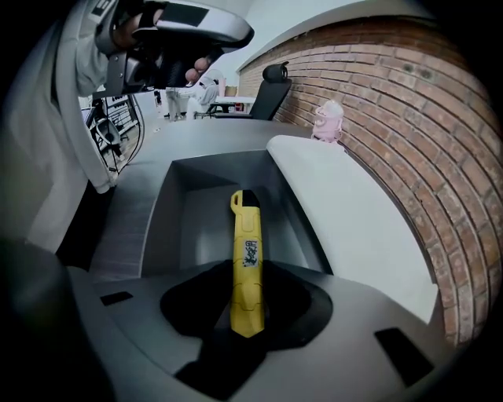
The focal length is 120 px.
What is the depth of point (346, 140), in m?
0.425
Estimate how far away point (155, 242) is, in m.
0.079
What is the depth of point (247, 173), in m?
0.166
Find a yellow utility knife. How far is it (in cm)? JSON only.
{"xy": [247, 301], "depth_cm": 8.7}
